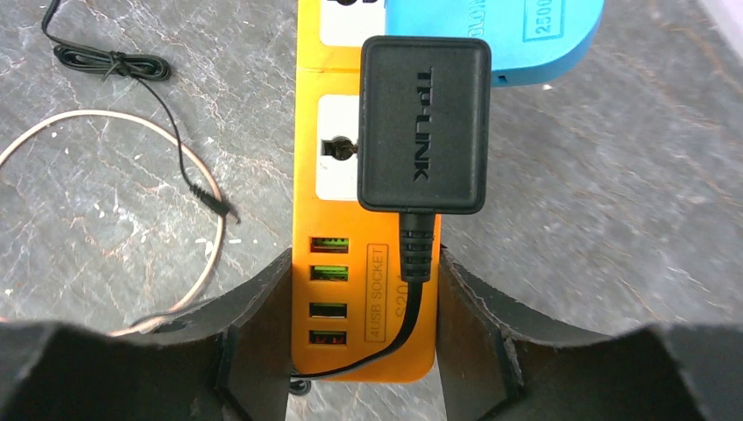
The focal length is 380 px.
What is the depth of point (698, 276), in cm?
25.2
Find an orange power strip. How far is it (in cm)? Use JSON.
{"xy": [349, 289], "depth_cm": 12.4}
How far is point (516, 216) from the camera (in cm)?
25.0
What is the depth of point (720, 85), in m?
0.259
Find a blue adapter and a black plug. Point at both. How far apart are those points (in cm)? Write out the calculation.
Blue adapter: pixel (537, 32), depth ≈ 10.6 cm
Black plug: pixel (424, 100), depth ≈ 8.3 cm
Gap across the image ≈ 4.4 cm
Depth gap = 10.6 − 8.3 = 2.3 cm
Distance = √(gap across the image² + depth gap²) = √(4.4² + 2.3²) = 5.0 cm
